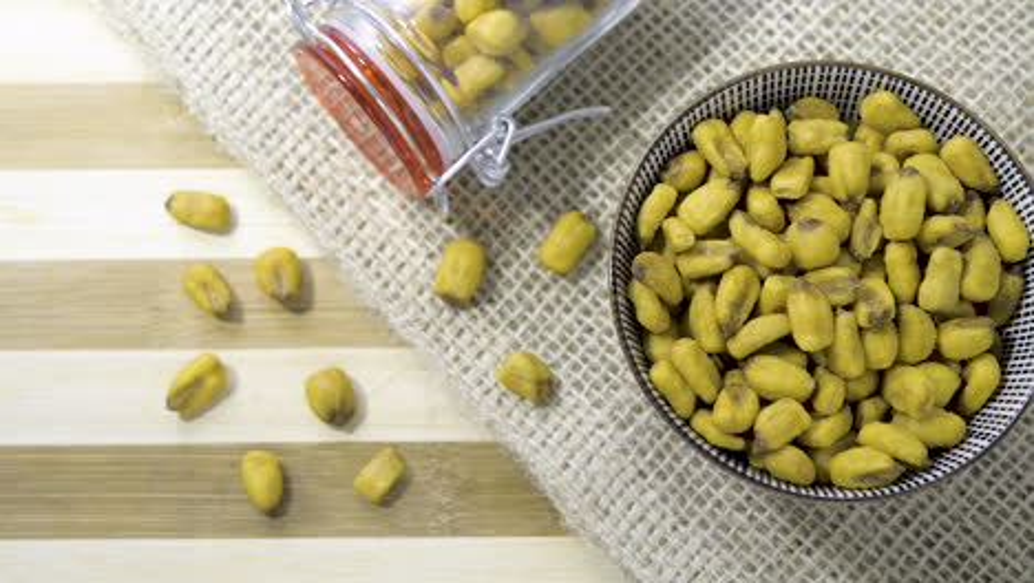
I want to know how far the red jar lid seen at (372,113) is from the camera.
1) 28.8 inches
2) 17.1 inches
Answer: 2)
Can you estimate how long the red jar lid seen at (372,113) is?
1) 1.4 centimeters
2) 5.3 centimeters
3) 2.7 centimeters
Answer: 2)
